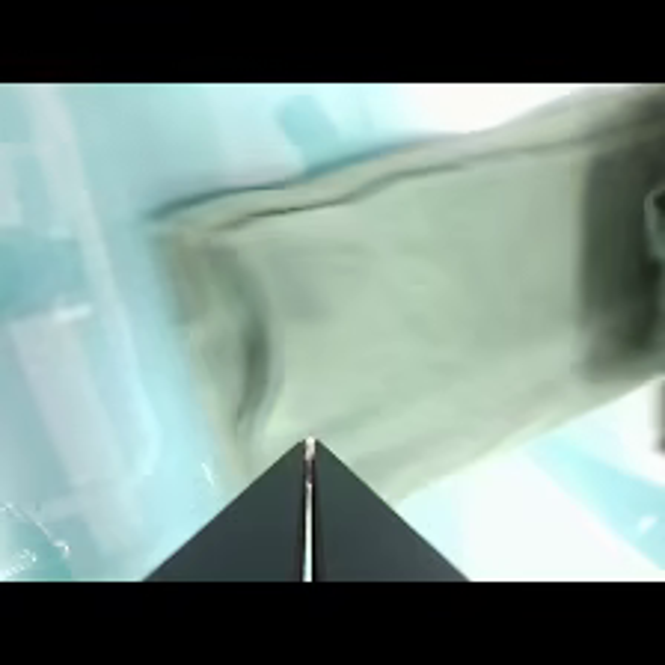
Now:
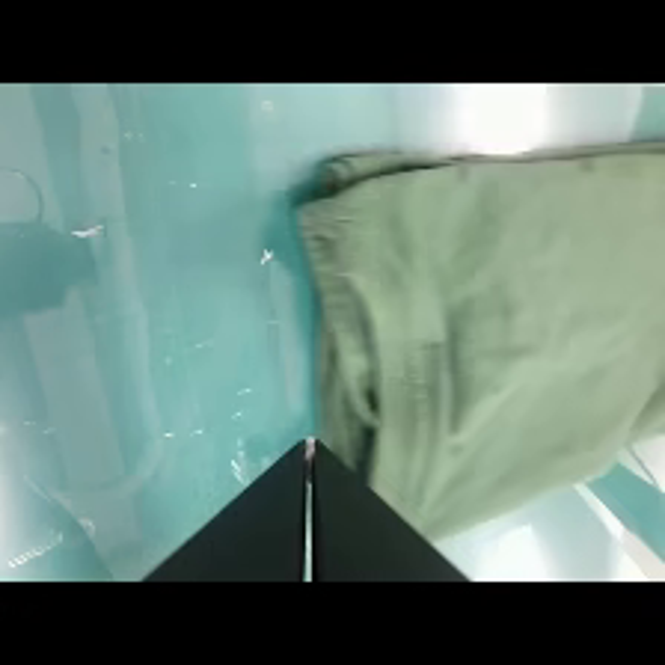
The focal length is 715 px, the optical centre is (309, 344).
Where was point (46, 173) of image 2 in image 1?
out of view
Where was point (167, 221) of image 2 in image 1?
out of view
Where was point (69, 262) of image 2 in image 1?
out of view
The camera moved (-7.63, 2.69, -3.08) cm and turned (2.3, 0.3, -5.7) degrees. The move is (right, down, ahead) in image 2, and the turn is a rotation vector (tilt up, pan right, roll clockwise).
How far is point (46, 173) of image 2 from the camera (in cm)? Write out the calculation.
Match in image 1: out of view, so can't triangulate
Estimated depth ≈ 27.8 cm
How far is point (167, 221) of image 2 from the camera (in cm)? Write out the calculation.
Match in image 1: out of view, so can't triangulate
Estimated depth ≈ 30.3 cm
